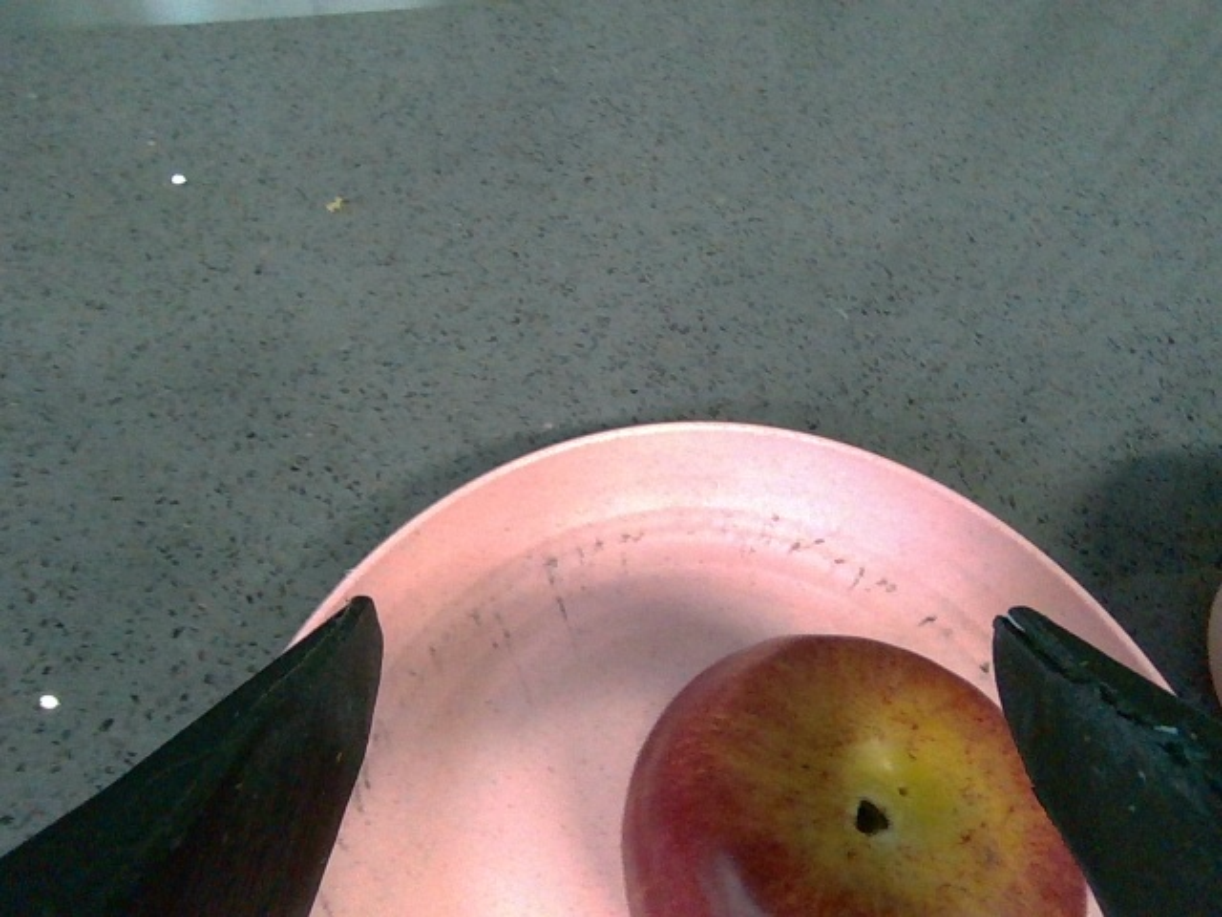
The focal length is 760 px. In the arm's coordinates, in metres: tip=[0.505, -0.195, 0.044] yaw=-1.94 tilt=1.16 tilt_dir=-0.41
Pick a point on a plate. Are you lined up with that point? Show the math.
Plate: pixel (562, 593)
Where the gripper would land, going straight down: (592, 800)
Error right in the picture ≈ -0.010 m
Error up in the picture ≈ 0.050 m
Picture right, in the arm's axes = (cos(yaw), sin(yaw)) = (cos(-1.94), sin(-1.94)) = (-0.361, -0.933)
Picture up, in the arm's axes = (-sin(yaw), cos(yaw)) = (0.933, -0.361)
Move = error right × picture right + error up × picture up = -0.010 × (-0.361, -0.933) + 0.050 × (0.933, -0.361) = (0.050, -0.009) m
New position = tip + move = (0.505, -0.195) + (0.050, -0.009) = (0.555, -0.204) m
Distance to move = √(0.050² + (-0.009)²) = 0.051 m
Lined up (within 0.02 m)? 0.051 ≥ 0.02, so no
